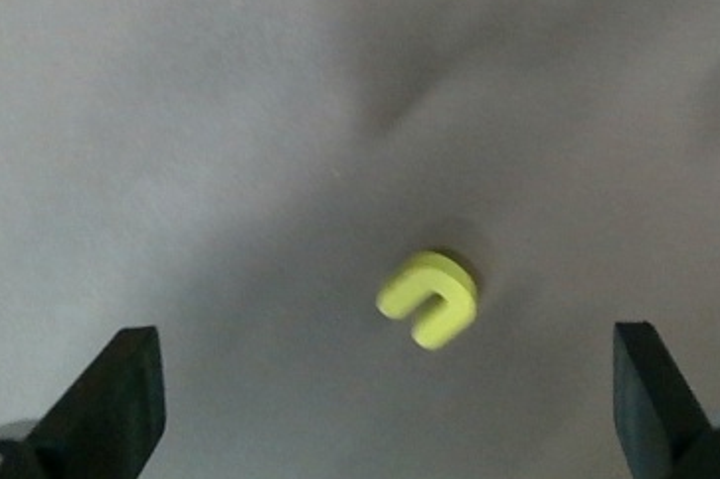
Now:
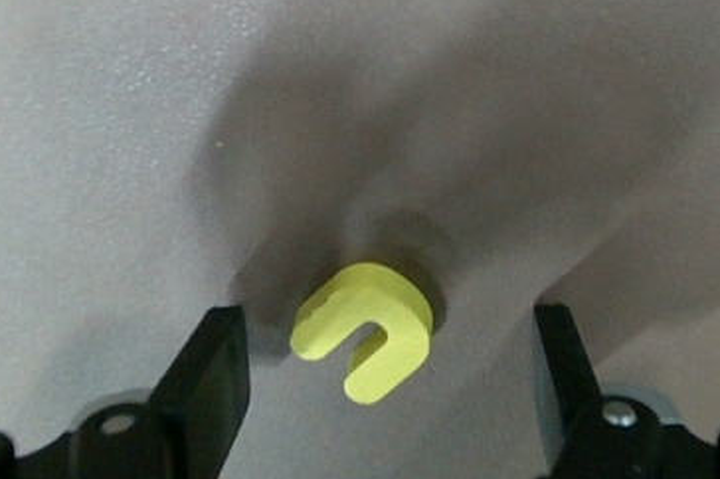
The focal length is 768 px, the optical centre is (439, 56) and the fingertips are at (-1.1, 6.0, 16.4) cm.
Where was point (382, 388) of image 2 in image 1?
[442, 339]
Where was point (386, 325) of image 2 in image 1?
[445, 294]
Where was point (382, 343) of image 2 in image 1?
[441, 307]
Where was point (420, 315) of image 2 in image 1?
[468, 290]
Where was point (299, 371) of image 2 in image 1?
[379, 325]
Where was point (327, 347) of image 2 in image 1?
[401, 308]
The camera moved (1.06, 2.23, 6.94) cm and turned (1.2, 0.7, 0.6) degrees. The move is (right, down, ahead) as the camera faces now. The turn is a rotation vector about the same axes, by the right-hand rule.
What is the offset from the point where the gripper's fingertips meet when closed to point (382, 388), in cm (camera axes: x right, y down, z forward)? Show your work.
In image 1: (442, 339)
Lens distortion: small
Without the rotation = (442, 339) rotated by (-1.2, -0.7, -0.6) degrees = (436, 357)
Parallax in x = 436 - 382 = 54 px
Pixels from centre = 436 - 439 = -3 px
Depth = (focal length * move right - pixels from centre * move ahead) / parallax = (768 * 1.06 - (-3) * 6.94) / 54 = (814.08 - (-20.82)) / 54 = 834.9 / 54 = 15.5 cm
Right of the camera = (x - centre x) * depth / focal length = (382 - 439) * 15.5 / 768 = -1.2 cm
Down from the camera = (y - centre y) * depth / focal length = (388 - 56) * 15.5 / 768 = 6.7 cm
From the fingertips = (right, down, depth) - fingertips = (-1.2, 6.7, 15.5) - (-1.1, 6.0, 16.4) = (-0.1, 0.7, -0.9) cm
Would the fingertips close on that exact spot? yes
